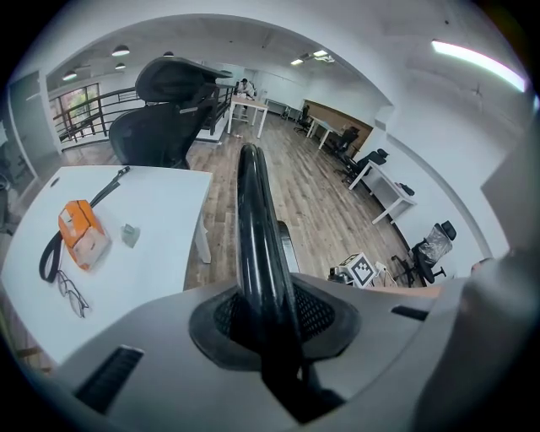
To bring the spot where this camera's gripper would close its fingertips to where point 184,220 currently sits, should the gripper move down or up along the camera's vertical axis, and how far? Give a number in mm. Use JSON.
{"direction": "up", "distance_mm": 38}

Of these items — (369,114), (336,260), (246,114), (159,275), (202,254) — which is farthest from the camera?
(246,114)

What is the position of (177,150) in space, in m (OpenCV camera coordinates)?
(-0.528, -0.363, 0.594)

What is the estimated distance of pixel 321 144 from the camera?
3753 millimetres

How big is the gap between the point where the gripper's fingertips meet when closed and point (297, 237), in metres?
1.244

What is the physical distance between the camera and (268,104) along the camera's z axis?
16.547 ft

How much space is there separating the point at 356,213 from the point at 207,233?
7.510 ft

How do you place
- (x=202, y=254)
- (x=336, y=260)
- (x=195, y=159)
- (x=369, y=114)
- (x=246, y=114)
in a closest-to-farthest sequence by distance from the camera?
(x=202, y=254), (x=336, y=260), (x=195, y=159), (x=369, y=114), (x=246, y=114)

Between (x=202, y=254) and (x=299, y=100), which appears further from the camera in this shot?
(x=299, y=100)

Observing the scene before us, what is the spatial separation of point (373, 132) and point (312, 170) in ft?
7.260

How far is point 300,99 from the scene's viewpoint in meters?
4.698

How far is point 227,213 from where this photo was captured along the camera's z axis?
1228mm

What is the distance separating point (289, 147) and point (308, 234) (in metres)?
2.496

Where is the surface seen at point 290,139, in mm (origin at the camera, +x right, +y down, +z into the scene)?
(614, -2209, 3456)

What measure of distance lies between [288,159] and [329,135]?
2.691m

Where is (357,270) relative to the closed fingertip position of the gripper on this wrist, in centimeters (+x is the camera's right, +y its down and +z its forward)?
(19.4, 7.8, 13.9)

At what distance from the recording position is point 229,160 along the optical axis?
1814 mm

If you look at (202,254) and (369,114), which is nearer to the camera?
(202,254)

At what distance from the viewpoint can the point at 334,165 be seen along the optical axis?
3179mm

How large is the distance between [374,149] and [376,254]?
2715 millimetres

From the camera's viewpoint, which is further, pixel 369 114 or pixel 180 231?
pixel 369 114

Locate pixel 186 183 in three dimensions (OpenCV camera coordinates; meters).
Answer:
(-0.245, -0.090, 0.334)

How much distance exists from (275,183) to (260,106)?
1850 mm

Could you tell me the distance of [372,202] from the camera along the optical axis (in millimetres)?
2580

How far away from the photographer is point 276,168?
82.03 inches

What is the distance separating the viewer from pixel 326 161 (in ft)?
10.314

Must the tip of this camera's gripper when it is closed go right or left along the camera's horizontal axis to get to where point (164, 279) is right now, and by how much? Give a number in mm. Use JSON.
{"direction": "left", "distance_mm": 204}
